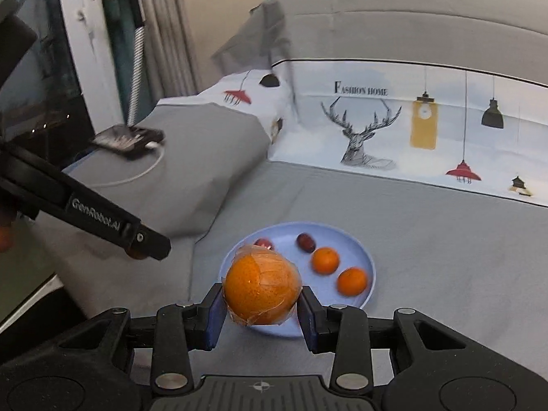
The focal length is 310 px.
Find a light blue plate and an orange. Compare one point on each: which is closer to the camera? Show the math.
Light blue plate: pixel (282, 235), depth ≈ 45.7 cm
Orange: pixel (325, 260), depth ≈ 38.6 cm
Depths: 38.6 < 45.7
Closer: orange
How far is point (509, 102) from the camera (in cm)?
47.4
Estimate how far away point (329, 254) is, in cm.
38.8
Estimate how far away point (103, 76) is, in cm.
97.5
